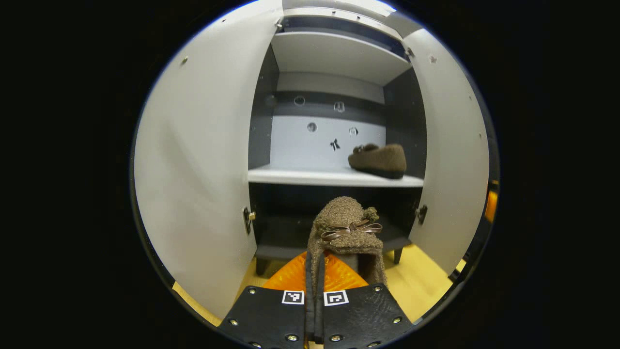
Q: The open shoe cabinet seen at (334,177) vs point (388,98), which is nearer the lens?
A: the open shoe cabinet seen at (334,177)
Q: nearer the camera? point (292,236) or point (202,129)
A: point (202,129)
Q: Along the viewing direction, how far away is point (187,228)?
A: 0.131 m
